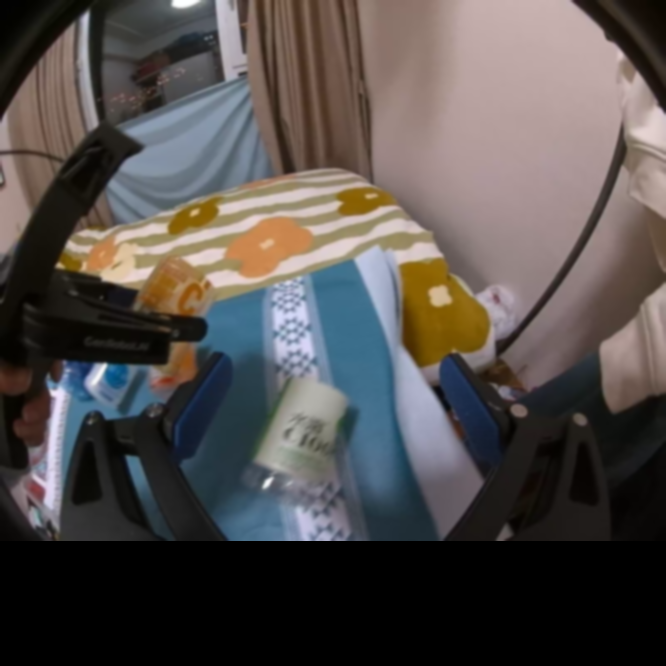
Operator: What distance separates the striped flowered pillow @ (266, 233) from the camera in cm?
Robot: Approximately 80.1 cm.
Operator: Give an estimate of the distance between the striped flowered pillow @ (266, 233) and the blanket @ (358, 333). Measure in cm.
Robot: Approximately 60.3 cm.
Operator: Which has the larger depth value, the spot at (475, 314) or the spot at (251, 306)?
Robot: The spot at (475, 314).
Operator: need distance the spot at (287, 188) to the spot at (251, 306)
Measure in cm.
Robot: Approximately 81.1 cm.
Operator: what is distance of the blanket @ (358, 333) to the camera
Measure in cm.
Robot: Approximately 29.8 cm.
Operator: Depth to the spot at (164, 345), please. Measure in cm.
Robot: Approximately 12.2 cm.
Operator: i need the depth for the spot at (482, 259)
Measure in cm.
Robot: Approximately 68.8 cm.
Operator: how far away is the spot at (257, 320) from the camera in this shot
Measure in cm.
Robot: Approximately 32.4 cm.
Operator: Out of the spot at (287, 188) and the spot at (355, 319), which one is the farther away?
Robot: The spot at (287, 188).
